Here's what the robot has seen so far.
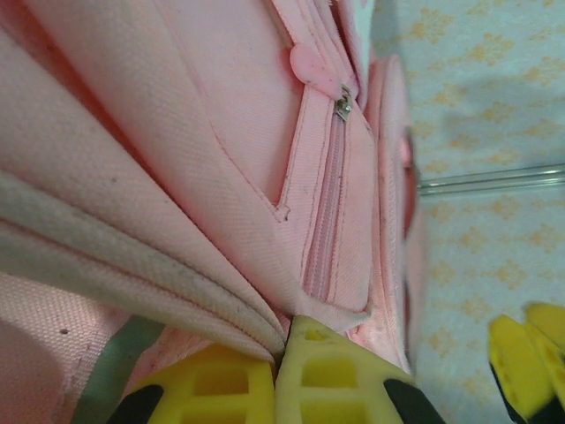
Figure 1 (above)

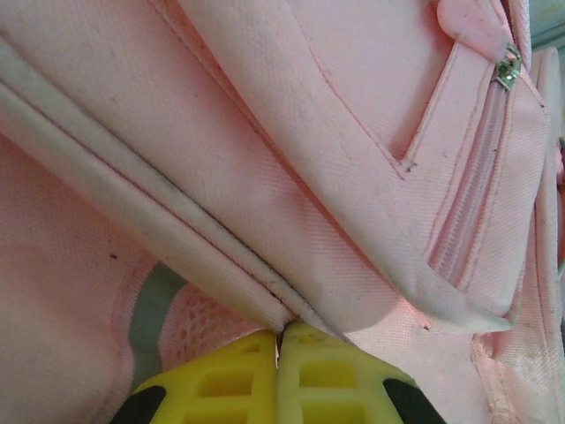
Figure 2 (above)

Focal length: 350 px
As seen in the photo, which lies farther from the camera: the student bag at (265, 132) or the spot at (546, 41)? the spot at (546, 41)
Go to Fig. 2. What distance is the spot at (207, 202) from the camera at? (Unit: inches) approximately 3.0 in
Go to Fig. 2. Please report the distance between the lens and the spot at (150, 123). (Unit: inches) approximately 2.8 in
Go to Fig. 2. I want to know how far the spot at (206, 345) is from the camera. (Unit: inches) approximately 3.6 in
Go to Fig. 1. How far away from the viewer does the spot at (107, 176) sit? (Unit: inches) approximately 2.2 in
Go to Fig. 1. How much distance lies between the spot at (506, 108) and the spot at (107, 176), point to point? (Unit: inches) approximately 26.2 in
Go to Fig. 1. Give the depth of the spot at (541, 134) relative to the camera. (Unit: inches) approximately 23.8 in
